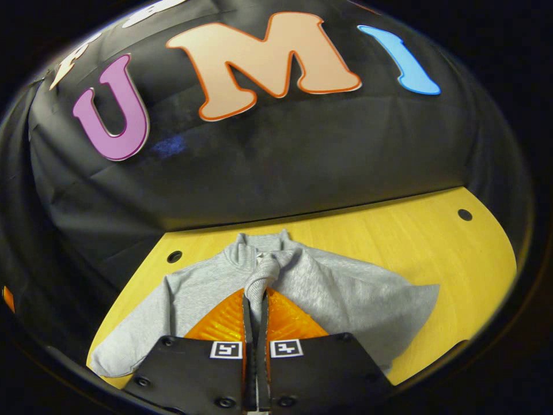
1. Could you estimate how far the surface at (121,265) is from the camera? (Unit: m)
0.514 m
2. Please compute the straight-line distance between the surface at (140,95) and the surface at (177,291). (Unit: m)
0.539 m
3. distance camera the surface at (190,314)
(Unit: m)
0.279 m
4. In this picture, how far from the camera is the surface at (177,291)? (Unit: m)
0.342 m
